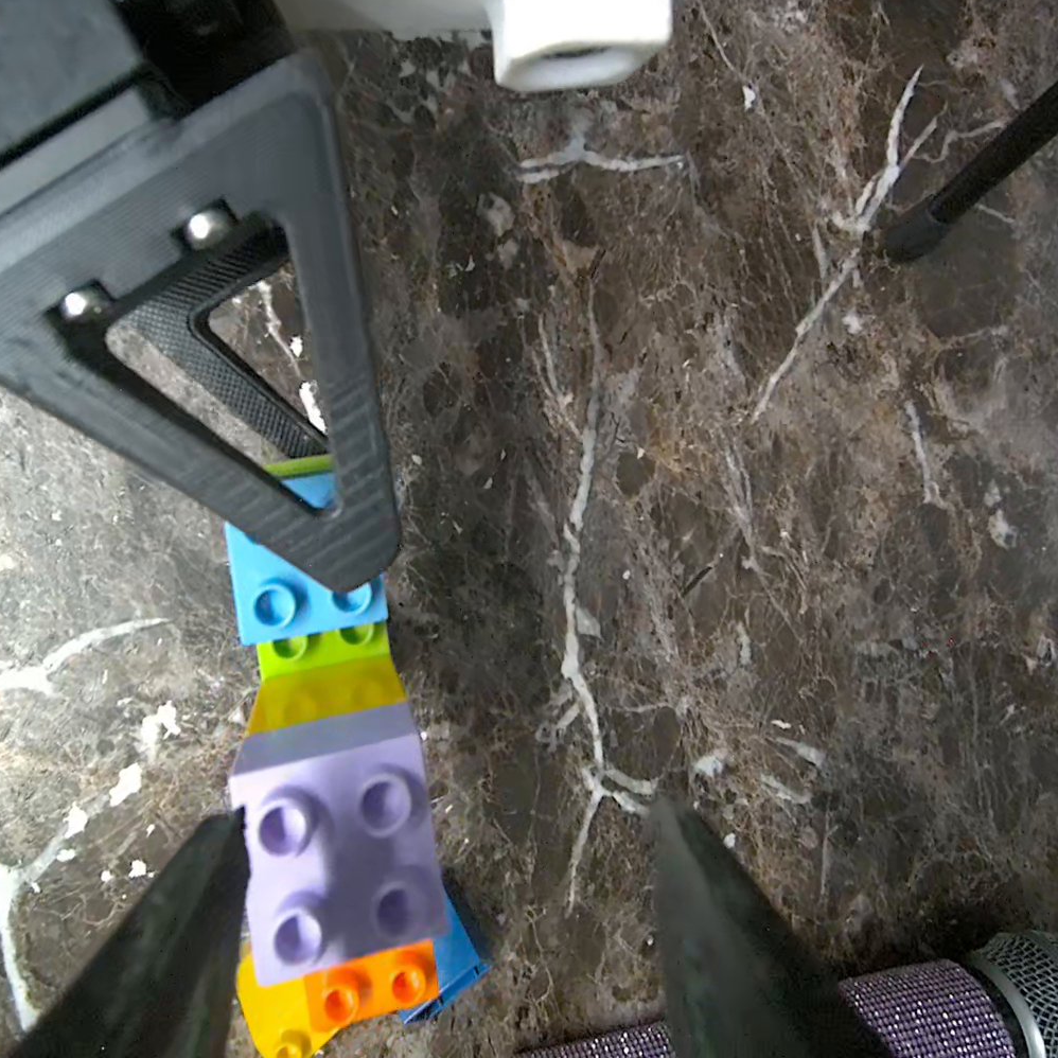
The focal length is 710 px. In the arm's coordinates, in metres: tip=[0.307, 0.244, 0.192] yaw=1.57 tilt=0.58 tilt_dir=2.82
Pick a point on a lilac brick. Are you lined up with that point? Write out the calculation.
Lilac brick: pixel (344, 843)
Where the gripper would land: (410, 770)
Offset right in the image: about -0.011 m
Offset up in the image: about -0.011 m
Image right, in the arm's axes = (cos(yaw), sin(yaw)) = (cos(1.57), sin(1.57)) = (0.001, 1.000)
Image up, in the arm's axes = (-sin(yaw), cos(yaw)) = (-1.000, 0.001)
Move = offset right * image right + offset up * image up = -0.011 * (0.001, 1.000) + (-0.011) * (-1.000, 0.001) = (0.011, -0.011) m
Goal = tip + move = (0.307, 0.244) + (0.011, -0.011) = (0.318, 0.233) m
Length of the move = sqrt(0.011^2 + (-0.011)^2) = 0.016 m
Lined up (within 0.02 m)? 0.016 < 0.02, so yes
